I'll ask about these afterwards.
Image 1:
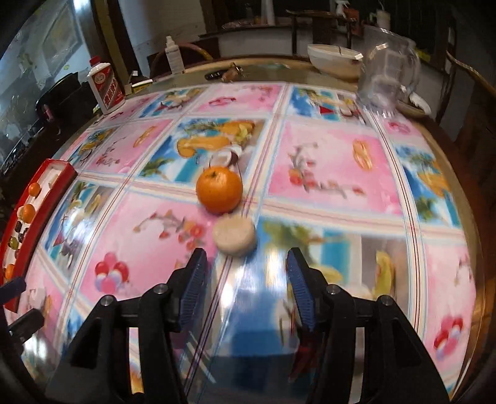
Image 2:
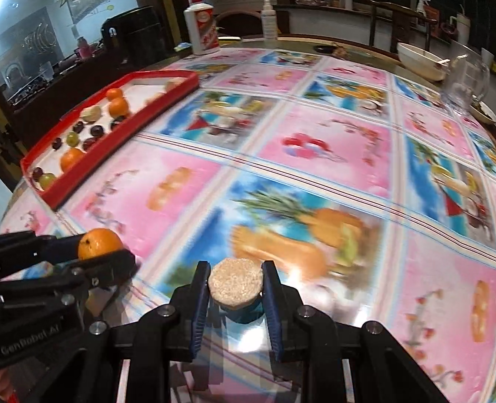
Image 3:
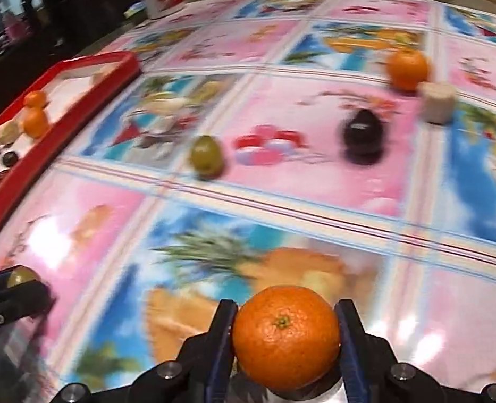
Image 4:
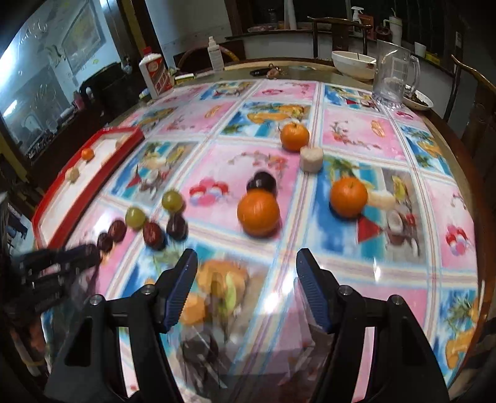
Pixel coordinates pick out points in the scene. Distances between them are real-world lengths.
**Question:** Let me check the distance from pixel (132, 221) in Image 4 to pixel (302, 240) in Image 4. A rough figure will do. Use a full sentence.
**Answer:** The segment joining pixel (132, 221) in Image 4 and pixel (302, 240) in Image 4 has a length of 17 centimetres.

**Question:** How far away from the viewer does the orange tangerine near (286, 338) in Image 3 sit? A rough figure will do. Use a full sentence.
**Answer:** From the lens, the orange tangerine near (286, 338) in Image 3 is about 9 centimetres away.

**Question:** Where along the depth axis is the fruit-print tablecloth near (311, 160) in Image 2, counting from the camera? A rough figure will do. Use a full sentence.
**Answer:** The depth of the fruit-print tablecloth near (311, 160) in Image 2 is 21 centimetres.

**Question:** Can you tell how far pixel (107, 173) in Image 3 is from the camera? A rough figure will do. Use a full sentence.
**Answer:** The distance from the camera to pixel (107, 173) in Image 3 is 23 centimetres.

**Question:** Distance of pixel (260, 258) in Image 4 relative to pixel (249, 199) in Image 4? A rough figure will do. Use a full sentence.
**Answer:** The 3D distance between pixel (249, 199) in Image 4 and pixel (260, 258) in Image 4 comes to 5 centimetres.

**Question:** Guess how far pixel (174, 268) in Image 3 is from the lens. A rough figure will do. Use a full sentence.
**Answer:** The camera sees pixel (174, 268) in Image 3 at a depth of 16 centimetres.

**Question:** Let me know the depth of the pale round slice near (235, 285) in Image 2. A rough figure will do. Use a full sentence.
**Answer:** As far as I can tell, the pale round slice near (235, 285) in Image 2 is 10 centimetres from the camera.

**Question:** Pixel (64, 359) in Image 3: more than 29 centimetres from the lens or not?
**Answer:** No.

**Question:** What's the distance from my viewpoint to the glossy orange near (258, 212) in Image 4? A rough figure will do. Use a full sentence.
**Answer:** Seen from the camera, the glossy orange near (258, 212) in Image 4 lies at a depth of 15 centimetres.

